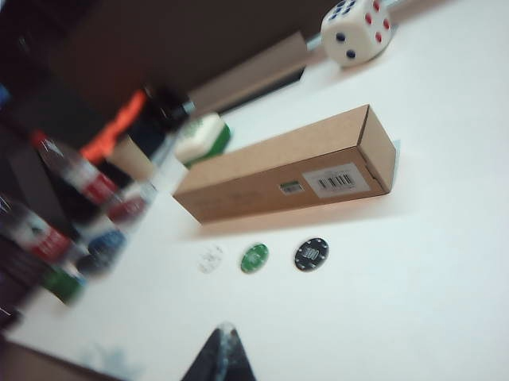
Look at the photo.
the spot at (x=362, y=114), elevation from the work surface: 66 millimetres
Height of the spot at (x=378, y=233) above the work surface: 0 millimetres
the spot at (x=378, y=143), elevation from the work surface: 36 millimetres
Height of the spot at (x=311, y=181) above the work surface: 36 millimetres
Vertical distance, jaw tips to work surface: 184 millimetres
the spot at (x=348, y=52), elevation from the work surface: 27 millimetres
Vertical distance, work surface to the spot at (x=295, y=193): 24 millimetres
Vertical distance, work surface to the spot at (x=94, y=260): 32 millimetres
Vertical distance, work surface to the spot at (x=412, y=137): 0 millimetres
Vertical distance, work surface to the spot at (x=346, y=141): 66 millimetres
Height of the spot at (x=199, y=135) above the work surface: 54 millimetres
